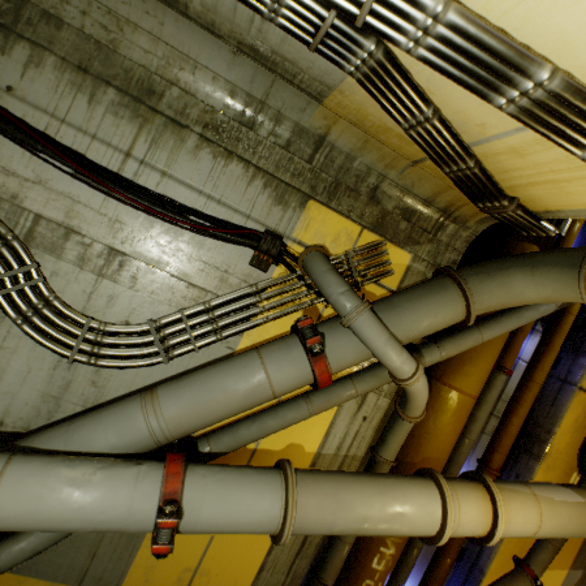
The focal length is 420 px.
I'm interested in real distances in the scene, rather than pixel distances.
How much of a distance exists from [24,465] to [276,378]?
190 cm

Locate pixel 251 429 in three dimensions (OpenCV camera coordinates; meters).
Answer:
(-0.38, 1.30, 4.00)

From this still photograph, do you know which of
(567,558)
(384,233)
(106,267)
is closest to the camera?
(106,267)

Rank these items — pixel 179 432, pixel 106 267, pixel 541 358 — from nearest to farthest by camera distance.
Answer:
pixel 179 432 < pixel 106 267 < pixel 541 358

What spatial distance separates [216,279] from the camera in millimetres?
4112

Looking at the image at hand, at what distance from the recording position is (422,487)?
3.71 meters

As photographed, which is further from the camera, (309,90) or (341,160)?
(341,160)

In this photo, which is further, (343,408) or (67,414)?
(343,408)

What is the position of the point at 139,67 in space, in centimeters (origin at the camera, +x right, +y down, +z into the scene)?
(-134, -200, 370)

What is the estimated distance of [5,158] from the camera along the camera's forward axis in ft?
11.7

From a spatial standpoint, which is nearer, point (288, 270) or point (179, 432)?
point (179, 432)

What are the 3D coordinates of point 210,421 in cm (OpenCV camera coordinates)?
(-70, 109, 358)

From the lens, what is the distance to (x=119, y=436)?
3.40m

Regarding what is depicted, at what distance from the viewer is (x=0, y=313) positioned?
3741 millimetres

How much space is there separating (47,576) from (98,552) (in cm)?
49

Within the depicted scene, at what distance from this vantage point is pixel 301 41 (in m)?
2.64

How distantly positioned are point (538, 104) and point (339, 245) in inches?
94.4

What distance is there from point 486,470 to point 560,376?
166 centimetres

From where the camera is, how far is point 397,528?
3542 mm

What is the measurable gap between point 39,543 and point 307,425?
254 cm

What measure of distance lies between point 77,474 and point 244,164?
9.54ft

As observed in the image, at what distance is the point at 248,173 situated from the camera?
13.2 feet

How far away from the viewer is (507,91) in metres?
2.13
